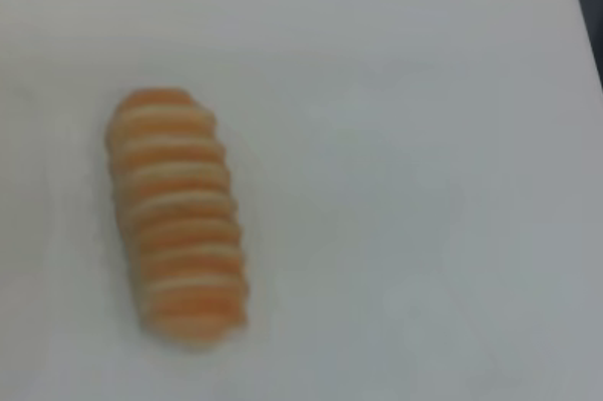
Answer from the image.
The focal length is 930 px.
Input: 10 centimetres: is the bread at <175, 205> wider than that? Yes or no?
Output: no
